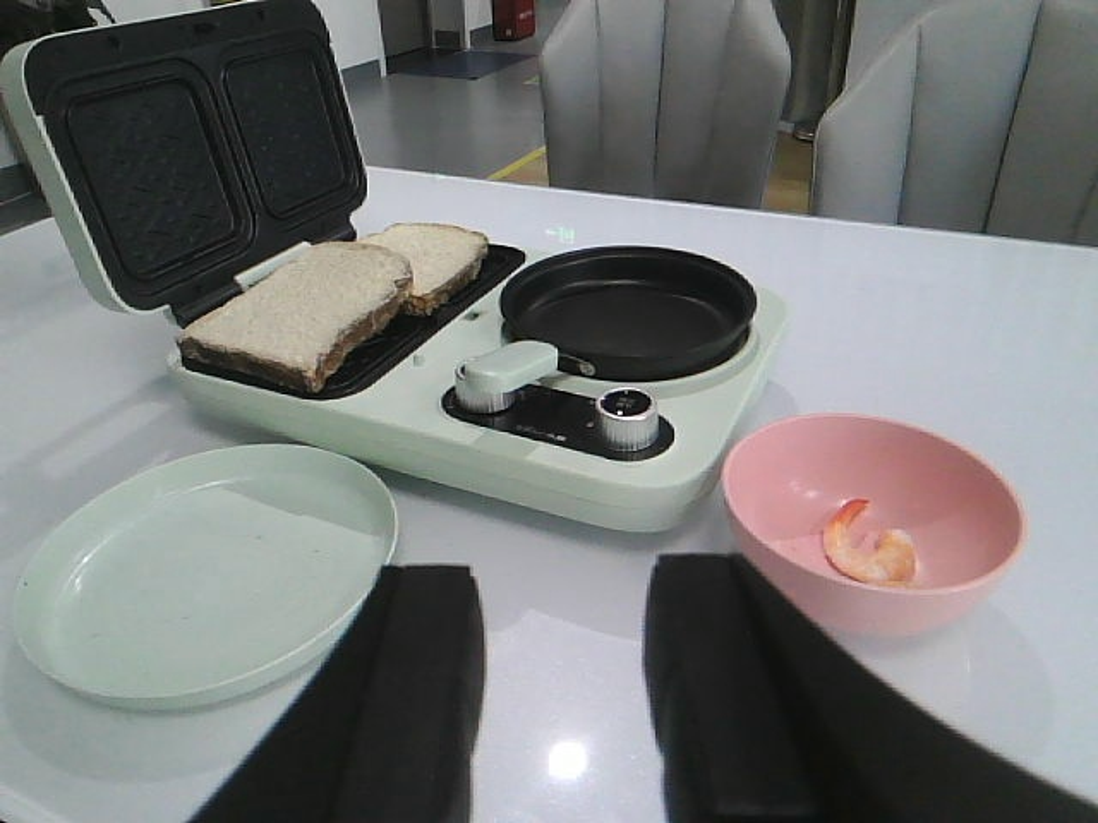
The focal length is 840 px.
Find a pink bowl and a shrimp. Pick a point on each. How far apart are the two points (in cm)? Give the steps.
Pink bowl: pixel (786, 475), depth ≈ 45.1 cm
Shrimp: pixel (889, 564), depth ≈ 41.8 cm
Offset in the image plane ≈ 5.7 cm
Depth offset = 45.1 - 41.8 = 3.3 cm
Total distance = √(offset in the image plane² + depth offset²) = √(5.7² + 3.3²) = 6.6 cm
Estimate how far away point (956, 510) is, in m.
0.424
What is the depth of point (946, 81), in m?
1.179
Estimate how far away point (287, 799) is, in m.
0.068
